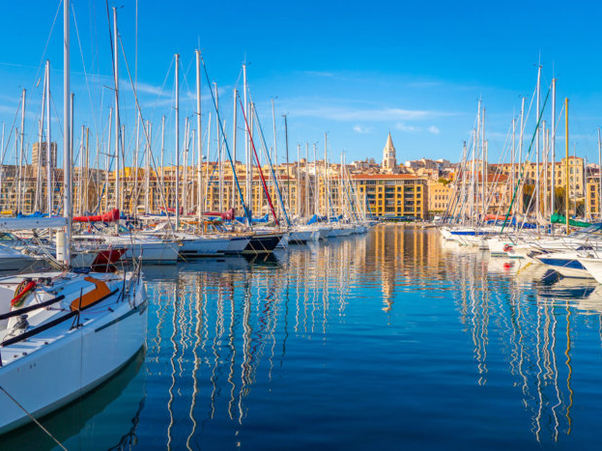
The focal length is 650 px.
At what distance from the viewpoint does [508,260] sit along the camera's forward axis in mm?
32671

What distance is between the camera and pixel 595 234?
29.7m

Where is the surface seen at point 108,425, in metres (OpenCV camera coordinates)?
(-2.32, 2.42, 7.93)

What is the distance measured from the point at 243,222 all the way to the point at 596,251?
26.9 m

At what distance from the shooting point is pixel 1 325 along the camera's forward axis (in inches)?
363

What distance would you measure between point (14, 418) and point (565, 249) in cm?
2364

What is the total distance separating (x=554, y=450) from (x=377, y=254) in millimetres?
32803

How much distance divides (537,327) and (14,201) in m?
52.3

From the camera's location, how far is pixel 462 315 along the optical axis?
15.7m

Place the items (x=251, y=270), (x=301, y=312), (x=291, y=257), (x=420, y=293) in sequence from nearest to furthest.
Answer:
(x=301, y=312)
(x=420, y=293)
(x=251, y=270)
(x=291, y=257)

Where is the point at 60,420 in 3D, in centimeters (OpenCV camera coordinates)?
(-285, 232, 781)

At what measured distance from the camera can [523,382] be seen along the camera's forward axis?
935 centimetres

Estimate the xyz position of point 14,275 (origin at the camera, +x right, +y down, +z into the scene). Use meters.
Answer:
(-4.63, 0.82, 10.70)

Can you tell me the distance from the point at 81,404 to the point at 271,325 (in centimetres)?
637

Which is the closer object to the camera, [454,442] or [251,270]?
[454,442]

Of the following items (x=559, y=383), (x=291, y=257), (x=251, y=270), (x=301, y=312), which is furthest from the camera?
(x=291, y=257)

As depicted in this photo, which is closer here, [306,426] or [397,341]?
[306,426]

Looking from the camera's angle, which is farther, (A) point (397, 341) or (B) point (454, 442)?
(A) point (397, 341)

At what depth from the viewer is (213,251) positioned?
33618 mm

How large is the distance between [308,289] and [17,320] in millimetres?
13720

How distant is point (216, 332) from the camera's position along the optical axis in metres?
13.6

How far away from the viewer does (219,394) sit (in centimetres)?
899

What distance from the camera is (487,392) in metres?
8.90
